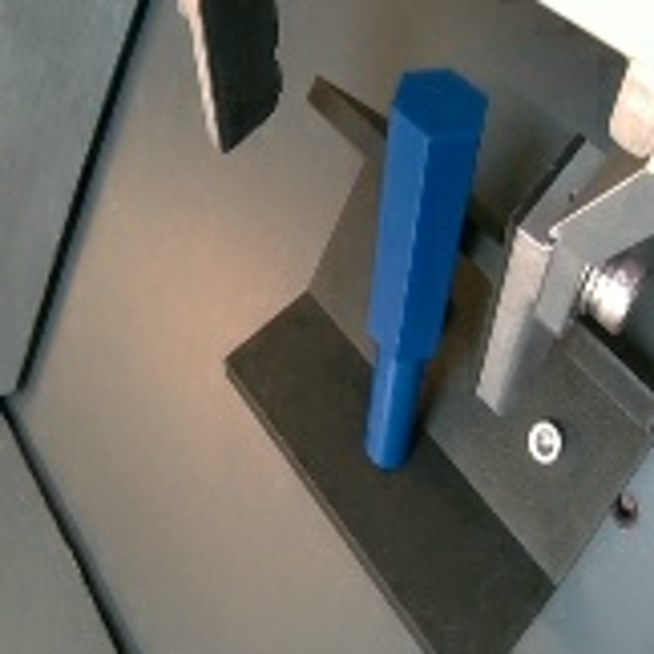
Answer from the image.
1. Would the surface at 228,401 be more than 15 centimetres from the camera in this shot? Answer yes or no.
Yes.
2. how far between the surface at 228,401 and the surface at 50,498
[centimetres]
14.6
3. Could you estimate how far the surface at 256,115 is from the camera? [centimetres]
17.0
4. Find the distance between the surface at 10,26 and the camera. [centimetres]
30.8
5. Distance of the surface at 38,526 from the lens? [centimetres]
34.3
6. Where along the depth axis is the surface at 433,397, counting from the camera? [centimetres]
21.6
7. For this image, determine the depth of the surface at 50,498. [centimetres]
35.7
